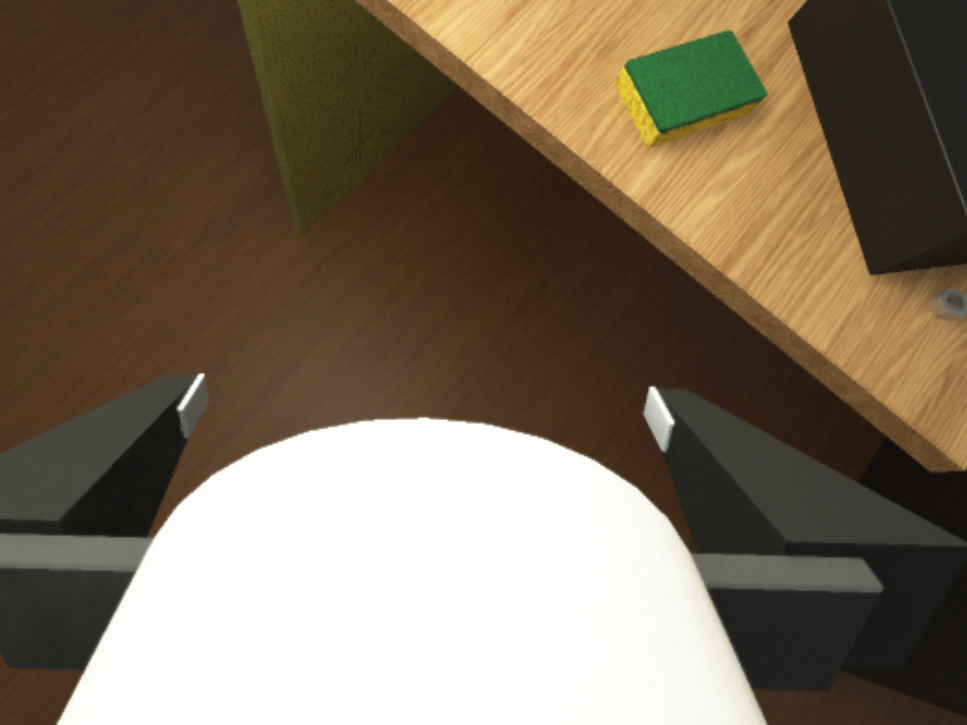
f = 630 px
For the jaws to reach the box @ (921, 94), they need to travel 29.8 cm right, 2.7 cm up and 29.1 cm forward.
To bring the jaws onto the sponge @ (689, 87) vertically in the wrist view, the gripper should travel 2.5 cm up.
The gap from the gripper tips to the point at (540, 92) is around 36.4 cm.
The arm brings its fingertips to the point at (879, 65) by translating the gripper 29.1 cm right, 4.1 cm up and 32.8 cm forward.
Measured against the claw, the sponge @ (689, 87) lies right.
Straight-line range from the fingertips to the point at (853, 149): 44.2 cm.
